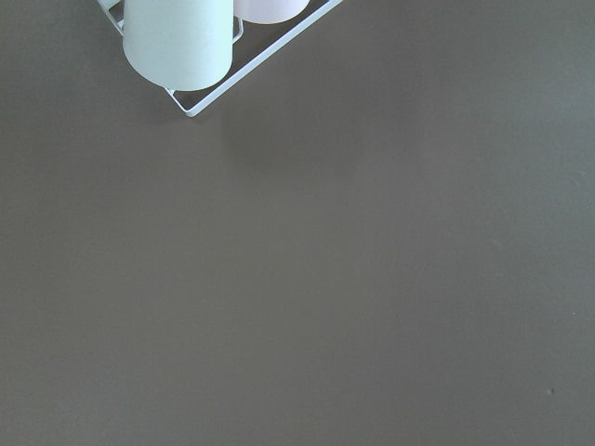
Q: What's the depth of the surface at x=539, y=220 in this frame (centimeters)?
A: The camera is 38.7 centimeters from the surface at x=539, y=220.
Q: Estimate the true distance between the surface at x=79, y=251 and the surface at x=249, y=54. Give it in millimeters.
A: That's roughly 234 millimeters.
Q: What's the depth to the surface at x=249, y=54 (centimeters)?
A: The depth is 39.5 centimeters.
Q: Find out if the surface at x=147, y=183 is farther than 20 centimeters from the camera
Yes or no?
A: yes
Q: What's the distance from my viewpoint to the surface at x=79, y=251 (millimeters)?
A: It's roughly 383 millimeters from the lens.
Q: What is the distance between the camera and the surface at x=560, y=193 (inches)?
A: Estimated at 15.3 inches.
